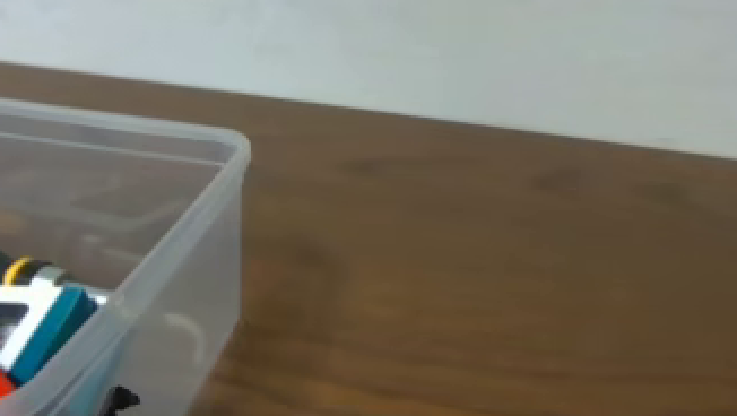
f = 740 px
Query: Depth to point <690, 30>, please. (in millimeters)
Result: 510mm
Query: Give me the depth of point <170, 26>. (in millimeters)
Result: 622mm
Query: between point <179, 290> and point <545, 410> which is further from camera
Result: point <545, 410>
